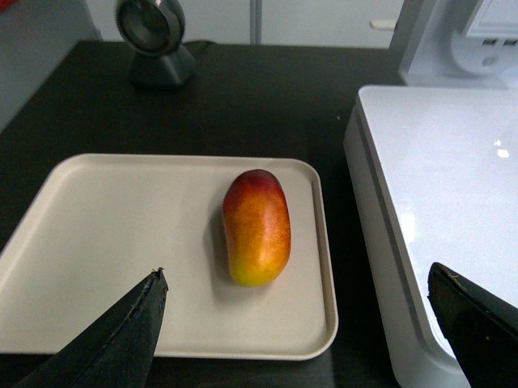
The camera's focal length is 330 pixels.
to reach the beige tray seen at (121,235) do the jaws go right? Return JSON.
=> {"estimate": false}
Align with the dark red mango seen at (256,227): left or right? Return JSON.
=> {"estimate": "left"}
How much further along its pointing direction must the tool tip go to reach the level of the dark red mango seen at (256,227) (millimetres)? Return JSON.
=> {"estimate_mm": 144}
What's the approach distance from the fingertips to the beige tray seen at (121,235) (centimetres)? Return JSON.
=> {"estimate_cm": 18.6}
